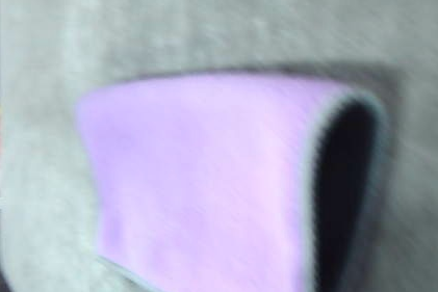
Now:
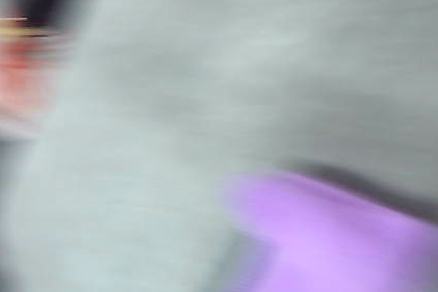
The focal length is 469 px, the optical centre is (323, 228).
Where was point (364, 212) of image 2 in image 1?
[154, 90]
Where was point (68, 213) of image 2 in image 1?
[41, 218]
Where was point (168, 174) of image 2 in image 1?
[76, 145]
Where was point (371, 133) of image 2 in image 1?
[159, 20]
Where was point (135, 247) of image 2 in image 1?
[73, 220]
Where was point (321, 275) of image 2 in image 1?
[145, 165]
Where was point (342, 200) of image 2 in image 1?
[142, 89]
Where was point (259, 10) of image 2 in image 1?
out of view
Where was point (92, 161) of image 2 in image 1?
[43, 166]
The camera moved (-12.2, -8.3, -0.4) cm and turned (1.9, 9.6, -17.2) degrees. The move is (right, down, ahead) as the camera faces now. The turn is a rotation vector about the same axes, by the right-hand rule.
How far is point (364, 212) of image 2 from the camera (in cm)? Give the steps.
In image 1: (154, 90)
Lens distortion: small
Without the rotation = (154, 90) rotated by (-1.9, -9.6, 17.2) degrees = (113, 39)
Shift in x = 113 − 364 = -251 px
Pixels from centre = 113 − 323 = -210 px
Depth = (focal length × move right − pixels from centre × move ahead) / shift = (469 × (-12.2) − (-210) × (-0.4)) / (-251) = (-5721.8 − 84) / (-251) = -5805.8 / (-251) = 23.1 cm
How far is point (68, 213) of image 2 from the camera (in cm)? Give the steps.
In image 1: (41, 218)
Lens distortion: small
Without the rotation = (41, 218) rotated by (-1.9, -9.6, 17.2) degrees = (-61, 127)
Shift in x = -61 − 68 = -129 px
Pixels from centre = -61 − 323 = -384 px
Depth = (focal length × move right − pixels from centre × move ahead) / shift = (469 × (-12.2) − (-384) × (-0.4)) / (-129) = (-5721.8 − 153.6) / (-129) = -5875.4 / (-129) = 45.5 cm
